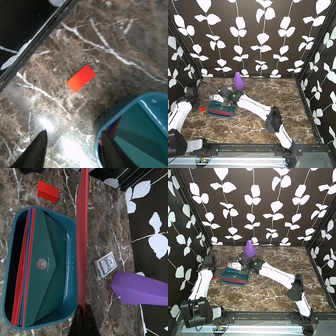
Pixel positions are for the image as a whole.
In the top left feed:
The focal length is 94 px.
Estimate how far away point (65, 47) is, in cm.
23.3
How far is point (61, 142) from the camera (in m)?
0.225
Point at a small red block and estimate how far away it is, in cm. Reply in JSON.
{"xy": [81, 78], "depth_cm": 19.9}
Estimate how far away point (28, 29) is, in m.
0.248
